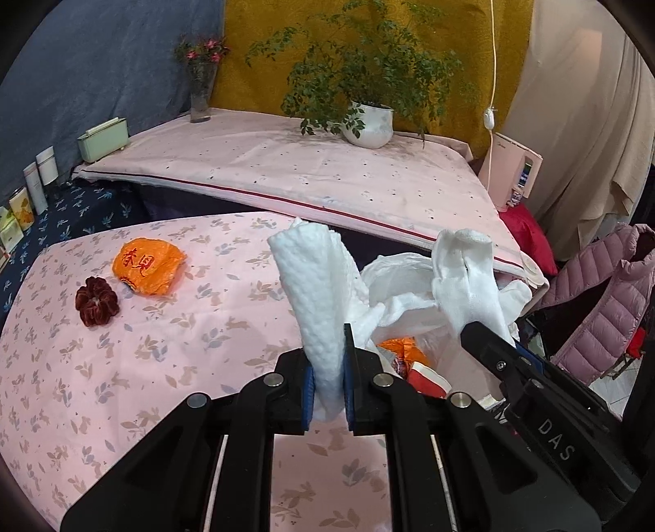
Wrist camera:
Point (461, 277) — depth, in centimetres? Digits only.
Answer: 13.8
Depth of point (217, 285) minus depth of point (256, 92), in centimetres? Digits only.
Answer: -59.9
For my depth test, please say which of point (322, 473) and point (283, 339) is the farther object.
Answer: point (283, 339)
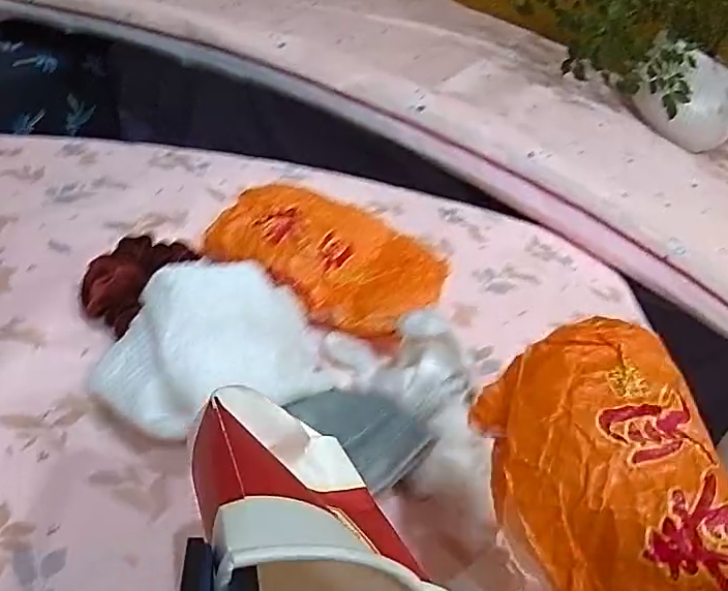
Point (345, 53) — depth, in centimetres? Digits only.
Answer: 58.1
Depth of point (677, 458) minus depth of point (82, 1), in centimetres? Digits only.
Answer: -45.3
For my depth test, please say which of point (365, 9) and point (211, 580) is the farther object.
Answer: point (365, 9)
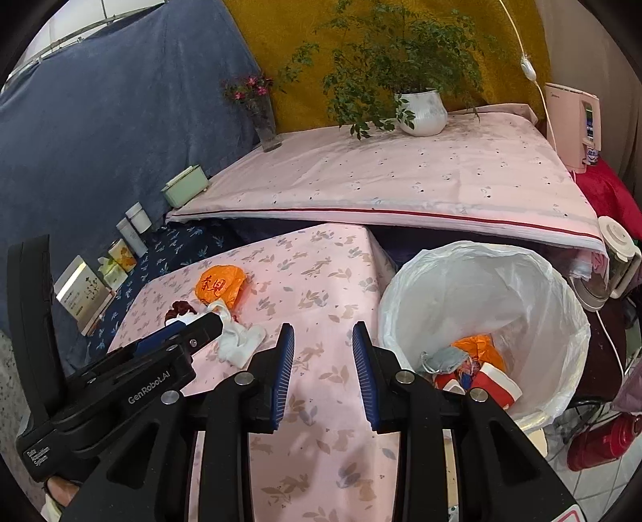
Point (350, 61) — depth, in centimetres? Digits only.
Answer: 62.3
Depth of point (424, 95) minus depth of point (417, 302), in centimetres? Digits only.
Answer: 20.2
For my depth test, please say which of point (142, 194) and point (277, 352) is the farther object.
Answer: point (142, 194)
